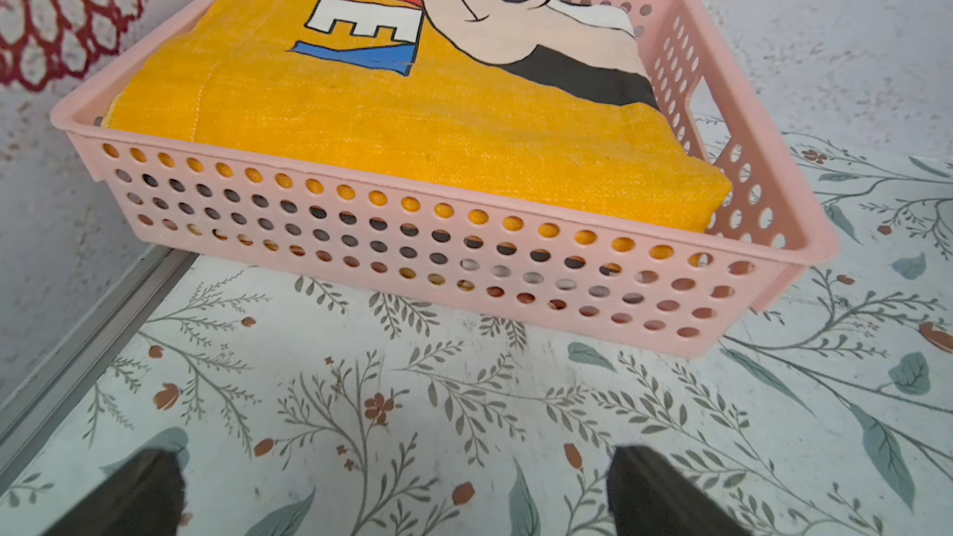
Seen from the wrist camera, the pink basket at <423, 254> is offset from the fingertips by 7 mm right.
From where the picture was taken, the pink basket at <423, 254> is about 216 mm away.
